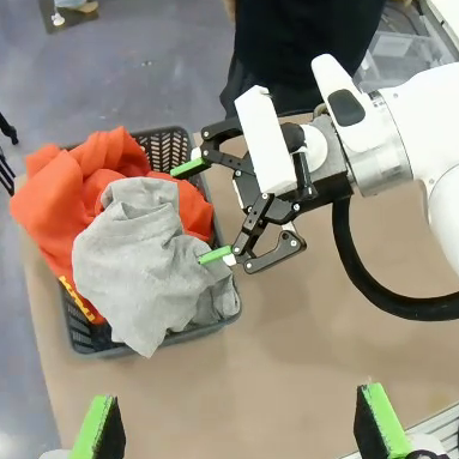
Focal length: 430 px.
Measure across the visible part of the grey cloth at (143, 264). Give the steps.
Physical span ~ 18.6 cm
Edges: (101, 197), (184, 327)
Span in pixels = sqrt((184 - 101)**2 + (327 - 197)**2) = 154 px
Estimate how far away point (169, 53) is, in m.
1.912
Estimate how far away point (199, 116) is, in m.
1.807
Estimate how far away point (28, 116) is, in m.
1.727
